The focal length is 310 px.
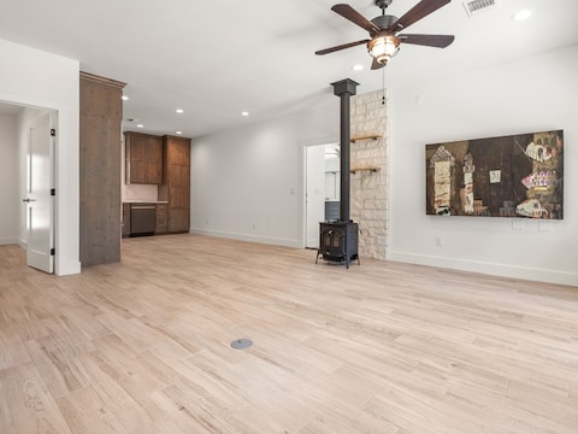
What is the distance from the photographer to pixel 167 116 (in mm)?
6865

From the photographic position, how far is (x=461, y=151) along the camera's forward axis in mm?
4175

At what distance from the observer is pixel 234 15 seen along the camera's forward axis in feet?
9.81

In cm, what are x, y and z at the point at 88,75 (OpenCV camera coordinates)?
(-286, -204, 446)

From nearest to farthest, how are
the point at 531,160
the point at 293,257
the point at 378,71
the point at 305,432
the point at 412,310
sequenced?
the point at 305,432 → the point at 412,310 → the point at 531,160 → the point at 378,71 → the point at 293,257

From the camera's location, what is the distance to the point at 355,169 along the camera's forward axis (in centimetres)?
520

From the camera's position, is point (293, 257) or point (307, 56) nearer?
point (307, 56)

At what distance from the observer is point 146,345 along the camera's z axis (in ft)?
7.14

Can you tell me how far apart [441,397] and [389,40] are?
2692 millimetres

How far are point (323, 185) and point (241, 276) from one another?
335cm

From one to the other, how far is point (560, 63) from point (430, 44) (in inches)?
80.5

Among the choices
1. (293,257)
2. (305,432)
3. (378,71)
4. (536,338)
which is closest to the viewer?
(305,432)

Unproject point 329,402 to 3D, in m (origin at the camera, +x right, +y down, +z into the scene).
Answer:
(0.20, 0.91, 1.58)

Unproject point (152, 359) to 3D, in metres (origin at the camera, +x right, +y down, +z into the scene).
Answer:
(-0.83, 0.87, 1.98)

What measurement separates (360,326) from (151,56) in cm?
397

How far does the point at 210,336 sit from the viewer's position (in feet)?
7.57

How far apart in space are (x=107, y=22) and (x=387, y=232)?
4522 millimetres

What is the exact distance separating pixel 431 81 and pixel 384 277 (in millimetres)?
2994

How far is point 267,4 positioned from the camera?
280cm

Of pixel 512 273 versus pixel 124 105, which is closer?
pixel 512 273

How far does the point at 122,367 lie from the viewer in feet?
6.25

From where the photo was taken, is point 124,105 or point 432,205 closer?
point 432,205

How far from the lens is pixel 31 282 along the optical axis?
3752 millimetres
